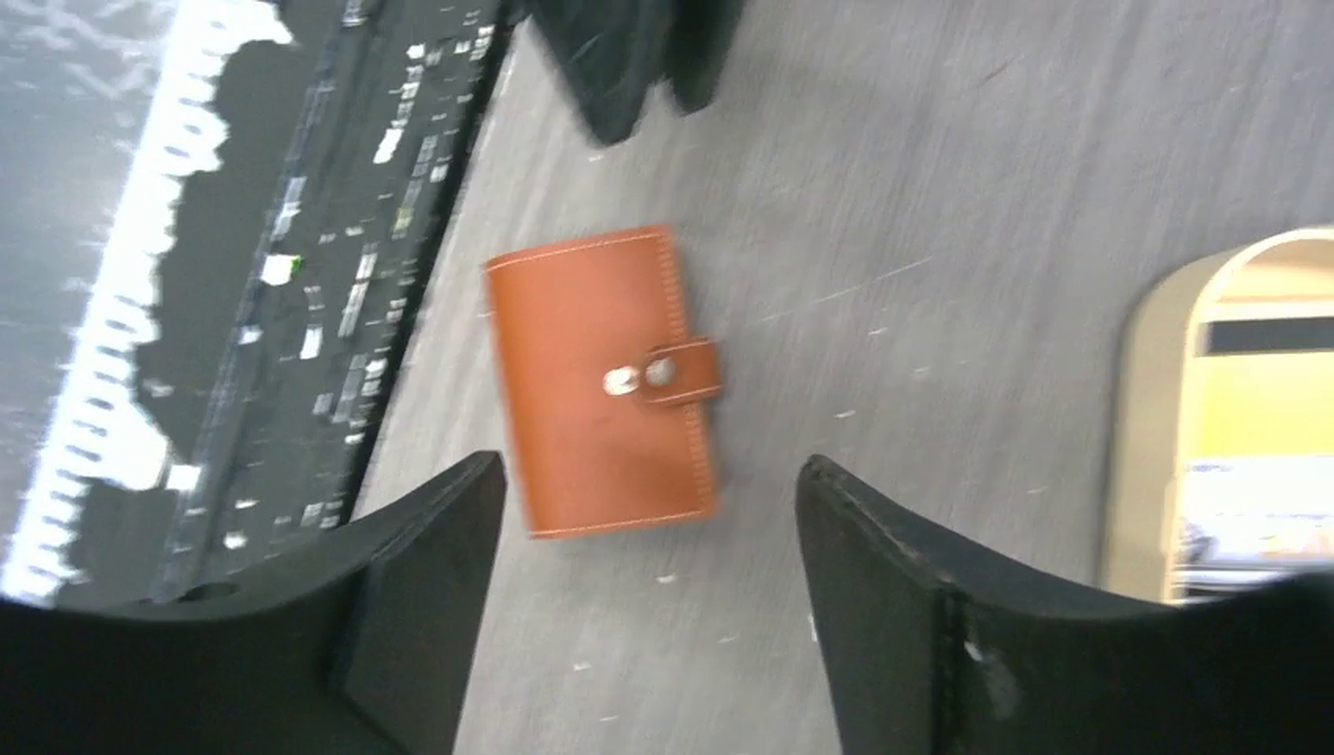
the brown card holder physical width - 3.0 inches
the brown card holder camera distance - 9.4 inches
